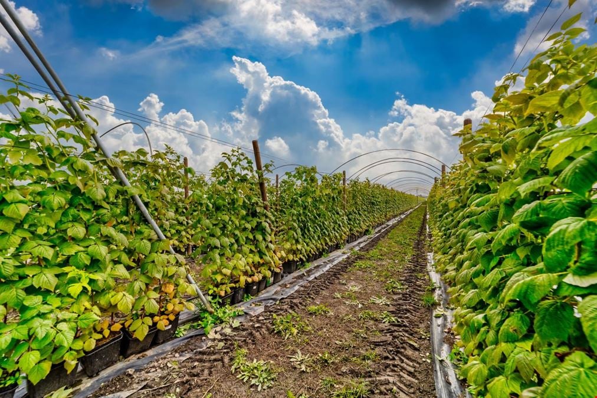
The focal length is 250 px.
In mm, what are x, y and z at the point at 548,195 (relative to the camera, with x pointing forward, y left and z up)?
(1205, -1191, 17)

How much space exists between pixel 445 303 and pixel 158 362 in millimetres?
3766

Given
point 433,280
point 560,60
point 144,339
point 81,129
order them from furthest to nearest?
point 433,280 → point 144,339 → point 81,129 → point 560,60

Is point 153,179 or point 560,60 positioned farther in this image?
point 153,179

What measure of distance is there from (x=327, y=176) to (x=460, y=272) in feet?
17.1

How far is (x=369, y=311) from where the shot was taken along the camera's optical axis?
11.5 ft

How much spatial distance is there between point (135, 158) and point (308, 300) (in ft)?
9.78

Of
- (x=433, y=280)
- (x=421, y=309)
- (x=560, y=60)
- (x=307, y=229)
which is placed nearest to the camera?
(x=560, y=60)

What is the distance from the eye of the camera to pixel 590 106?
732 mm

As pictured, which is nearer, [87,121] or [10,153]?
[10,153]

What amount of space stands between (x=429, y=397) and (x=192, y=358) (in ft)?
7.24

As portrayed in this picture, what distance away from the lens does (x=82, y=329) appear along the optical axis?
84.7 inches

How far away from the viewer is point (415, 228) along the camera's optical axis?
11828 mm

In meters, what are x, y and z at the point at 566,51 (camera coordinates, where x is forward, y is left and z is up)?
(1.12, -1.18, 0.65)

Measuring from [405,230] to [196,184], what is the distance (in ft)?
31.6

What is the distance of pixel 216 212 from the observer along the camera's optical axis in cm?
350

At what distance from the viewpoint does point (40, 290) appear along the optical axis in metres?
1.89

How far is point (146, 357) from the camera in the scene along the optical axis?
8.42ft

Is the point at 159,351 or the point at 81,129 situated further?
the point at 159,351

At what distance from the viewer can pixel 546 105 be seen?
93cm

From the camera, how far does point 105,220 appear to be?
2174 mm

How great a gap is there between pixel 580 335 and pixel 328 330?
260cm

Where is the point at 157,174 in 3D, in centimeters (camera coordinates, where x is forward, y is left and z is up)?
(271, 151, 26)
